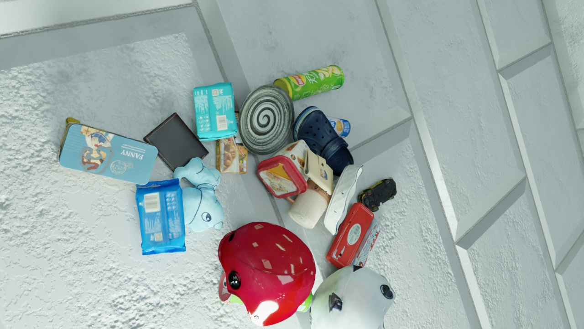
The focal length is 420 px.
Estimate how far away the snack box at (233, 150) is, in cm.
102.0
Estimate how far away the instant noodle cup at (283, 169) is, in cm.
107.2
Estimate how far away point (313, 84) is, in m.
1.121
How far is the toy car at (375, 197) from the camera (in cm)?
129.9
